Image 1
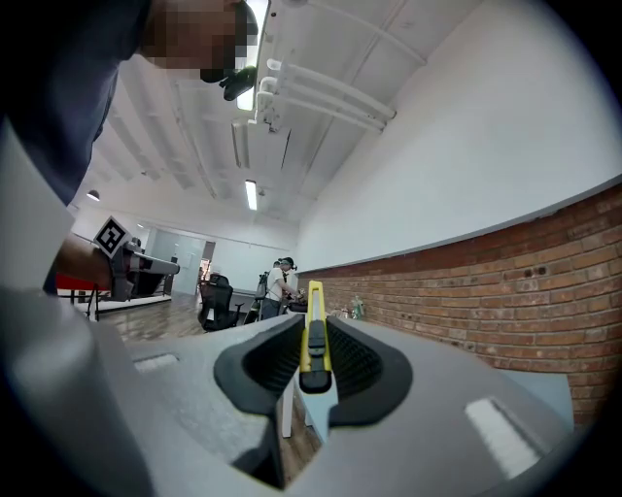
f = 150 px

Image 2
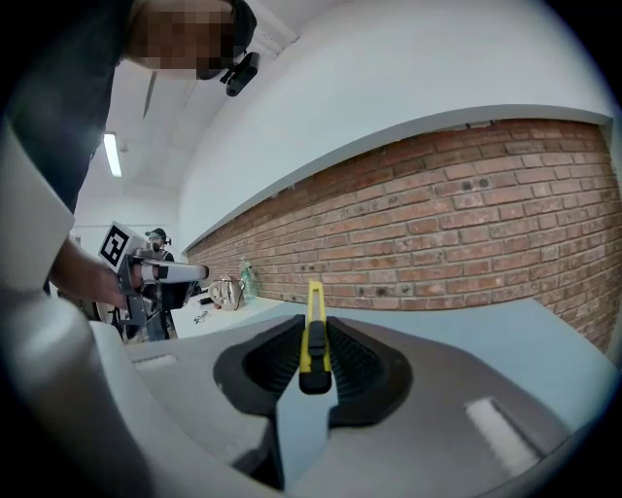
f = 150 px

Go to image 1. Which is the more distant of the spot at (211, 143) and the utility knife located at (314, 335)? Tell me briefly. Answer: The spot at (211, 143) is the farther one.
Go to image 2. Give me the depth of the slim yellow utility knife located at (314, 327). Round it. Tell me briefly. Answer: Around 0.1 metres.
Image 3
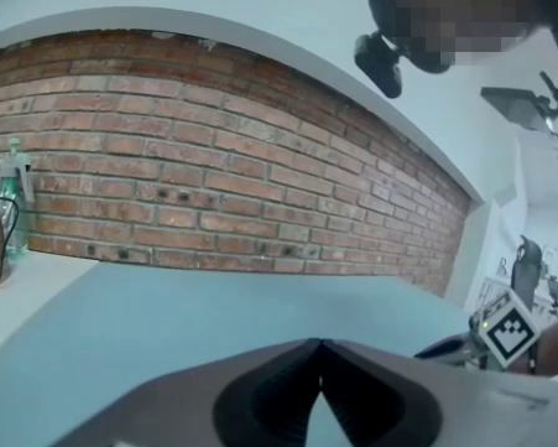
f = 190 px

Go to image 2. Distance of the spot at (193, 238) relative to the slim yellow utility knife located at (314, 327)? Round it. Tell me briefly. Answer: Around 2.3 metres.
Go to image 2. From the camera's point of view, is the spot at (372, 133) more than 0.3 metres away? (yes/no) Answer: Yes.
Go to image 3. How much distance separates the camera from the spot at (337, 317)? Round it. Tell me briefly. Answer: 0.4 metres or so.
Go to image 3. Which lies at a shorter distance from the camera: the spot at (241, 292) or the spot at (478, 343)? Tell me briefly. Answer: Looks like the spot at (478, 343).
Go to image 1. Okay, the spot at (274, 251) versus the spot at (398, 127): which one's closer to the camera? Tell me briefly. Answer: It's the spot at (398, 127).
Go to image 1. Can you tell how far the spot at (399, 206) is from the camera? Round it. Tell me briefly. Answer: Close to 0.9 metres.
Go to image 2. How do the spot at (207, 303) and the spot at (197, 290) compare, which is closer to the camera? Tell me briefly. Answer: The spot at (207, 303), I think.
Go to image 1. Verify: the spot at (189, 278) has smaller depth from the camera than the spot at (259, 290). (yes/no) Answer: No.
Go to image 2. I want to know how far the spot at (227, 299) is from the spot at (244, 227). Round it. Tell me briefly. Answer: approx 0.6 metres
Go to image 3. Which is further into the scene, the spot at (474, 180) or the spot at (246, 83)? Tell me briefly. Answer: The farther one is the spot at (474, 180).
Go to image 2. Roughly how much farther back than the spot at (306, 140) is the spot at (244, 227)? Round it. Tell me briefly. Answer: About 0.5 metres further away.
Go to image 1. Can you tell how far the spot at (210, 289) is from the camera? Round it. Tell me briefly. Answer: About 1.6 metres from the camera.
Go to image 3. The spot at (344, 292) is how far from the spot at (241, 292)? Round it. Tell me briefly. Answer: It comes to 0.3 metres.
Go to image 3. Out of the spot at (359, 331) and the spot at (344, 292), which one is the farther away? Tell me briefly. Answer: The spot at (344, 292) is further away.
